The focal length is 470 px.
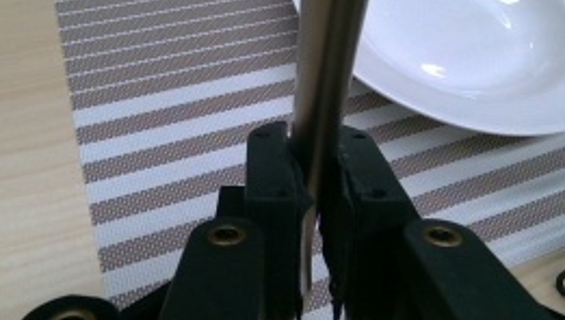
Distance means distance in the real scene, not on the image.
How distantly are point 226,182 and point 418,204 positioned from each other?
3.86 inches

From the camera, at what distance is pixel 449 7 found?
0.315 m

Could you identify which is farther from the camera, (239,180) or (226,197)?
(239,180)

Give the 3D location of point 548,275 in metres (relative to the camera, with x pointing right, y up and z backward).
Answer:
(0.128, -0.055, -0.230)

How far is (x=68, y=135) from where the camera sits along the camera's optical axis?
9.26 inches

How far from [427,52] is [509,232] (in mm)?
117

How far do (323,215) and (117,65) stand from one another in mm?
205

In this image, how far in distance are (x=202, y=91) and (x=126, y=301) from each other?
0.386 ft

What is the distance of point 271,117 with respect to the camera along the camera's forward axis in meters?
0.258

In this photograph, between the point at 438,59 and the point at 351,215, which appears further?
the point at 438,59

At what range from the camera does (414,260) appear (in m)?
0.069

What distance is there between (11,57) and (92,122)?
0.067m

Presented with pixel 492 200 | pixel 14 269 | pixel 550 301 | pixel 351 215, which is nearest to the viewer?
pixel 351 215

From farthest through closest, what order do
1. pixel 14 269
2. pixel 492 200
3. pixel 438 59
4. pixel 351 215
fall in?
pixel 438 59, pixel 492 200, pixel 14 269, pixel 351 215

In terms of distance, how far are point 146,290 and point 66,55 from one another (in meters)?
0.146

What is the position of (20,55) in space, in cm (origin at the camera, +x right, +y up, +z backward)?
(-14.8, 5.9, -25.8)

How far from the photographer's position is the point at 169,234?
0.708 feet

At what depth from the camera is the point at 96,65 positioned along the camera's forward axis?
0.260 metres

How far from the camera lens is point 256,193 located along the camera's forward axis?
78 millimetres

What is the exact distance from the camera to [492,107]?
0.244 meters

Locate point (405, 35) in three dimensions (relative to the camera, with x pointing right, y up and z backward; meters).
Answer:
(0.078, 0.079, -0.296)

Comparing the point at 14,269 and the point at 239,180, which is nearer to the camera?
the point at 14,269

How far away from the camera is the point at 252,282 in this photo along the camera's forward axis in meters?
0.062
